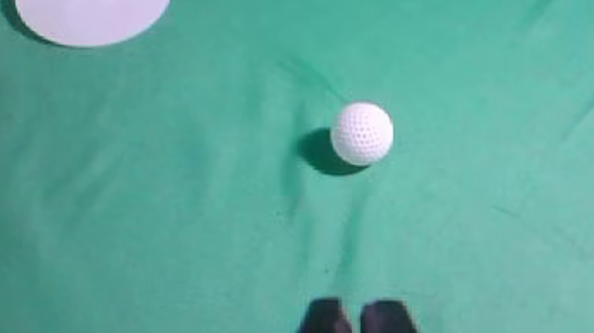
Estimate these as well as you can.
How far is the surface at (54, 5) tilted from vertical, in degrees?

85°

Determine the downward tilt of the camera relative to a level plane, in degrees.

50°

